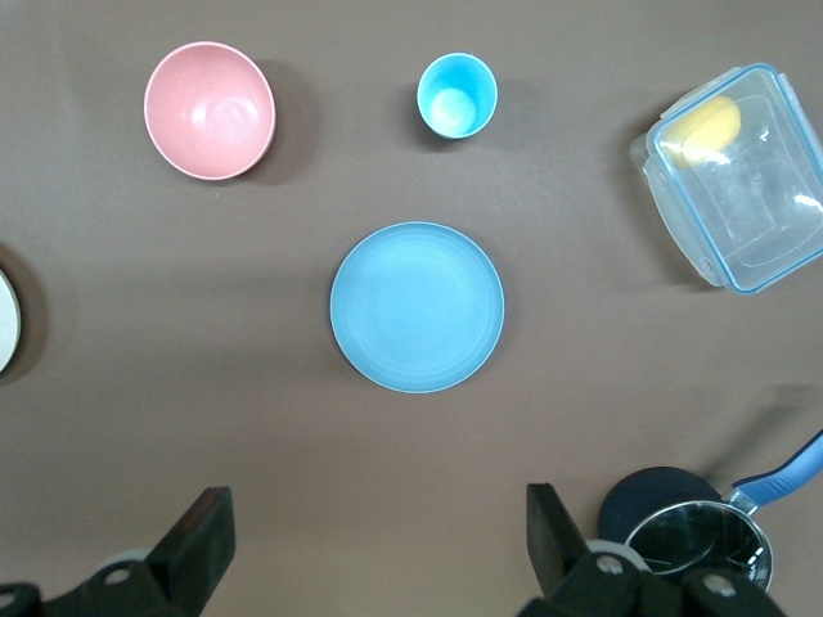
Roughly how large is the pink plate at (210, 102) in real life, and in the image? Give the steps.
Actual span ≈ 13.6 cm
Edge pixels: (164, 156), (255, 65)
Span in pixels = √((255 - 164)² + (156 - 65)²) = 129 px
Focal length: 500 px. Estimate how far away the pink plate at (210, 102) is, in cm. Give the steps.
Depth = focal length × actual span / span in pixels = 500 × 13.6 / 129 = 52.7 cm
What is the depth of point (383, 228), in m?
0.572
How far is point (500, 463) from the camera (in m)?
0.621
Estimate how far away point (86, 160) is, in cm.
56.6
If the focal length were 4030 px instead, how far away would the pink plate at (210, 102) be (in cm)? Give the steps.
Depth = focal length × actual span / span in pixels = 4030 × 13.6 / 129 = 424.9 cm
